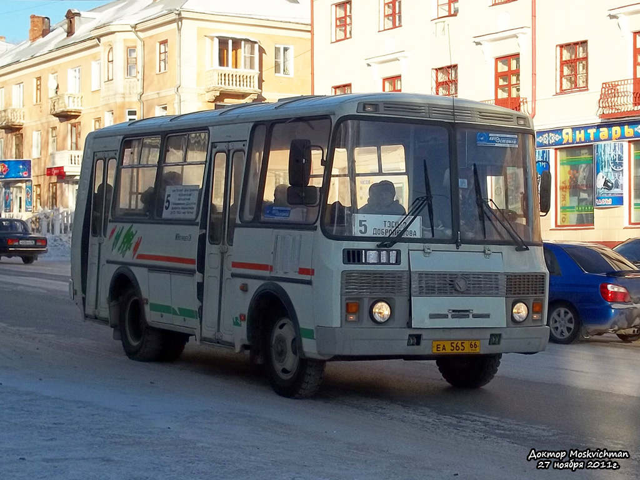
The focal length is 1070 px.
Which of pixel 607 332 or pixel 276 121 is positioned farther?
pixel 607 332

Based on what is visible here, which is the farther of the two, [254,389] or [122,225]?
[122,225]

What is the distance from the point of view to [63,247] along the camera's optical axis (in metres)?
46.2

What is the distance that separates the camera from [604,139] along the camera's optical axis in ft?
105

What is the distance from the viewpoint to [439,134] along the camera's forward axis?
9.59m

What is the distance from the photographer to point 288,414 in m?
8.91

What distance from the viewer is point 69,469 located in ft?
21.4

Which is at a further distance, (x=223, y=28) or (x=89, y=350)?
(x=223, y=28)

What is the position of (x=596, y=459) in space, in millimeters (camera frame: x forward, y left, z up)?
(7273, -1877, -1487)

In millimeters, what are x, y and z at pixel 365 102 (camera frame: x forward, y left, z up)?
(9328, -394, 1194)

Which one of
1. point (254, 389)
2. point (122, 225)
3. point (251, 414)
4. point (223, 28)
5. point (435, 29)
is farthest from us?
point (223, 28)

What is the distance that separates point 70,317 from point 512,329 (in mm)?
9912

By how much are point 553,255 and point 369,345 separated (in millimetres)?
6950

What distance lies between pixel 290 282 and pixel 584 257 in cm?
690

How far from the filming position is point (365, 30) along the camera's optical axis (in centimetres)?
4097

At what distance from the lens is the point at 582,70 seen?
32.9 metres

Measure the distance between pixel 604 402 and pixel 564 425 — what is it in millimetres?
1348

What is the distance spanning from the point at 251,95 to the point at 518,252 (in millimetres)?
45798

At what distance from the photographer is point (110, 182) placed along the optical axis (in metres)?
13.3

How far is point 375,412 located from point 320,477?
2698 millimetres

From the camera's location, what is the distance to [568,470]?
22.9ft

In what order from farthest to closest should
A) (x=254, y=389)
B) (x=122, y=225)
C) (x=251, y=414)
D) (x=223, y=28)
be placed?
(x=223, y=28)
(x=122, y=225)
(x=254, y=389)
(x=251, y=414)

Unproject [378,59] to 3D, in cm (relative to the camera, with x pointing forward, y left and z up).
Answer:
(4012, -219, 678)
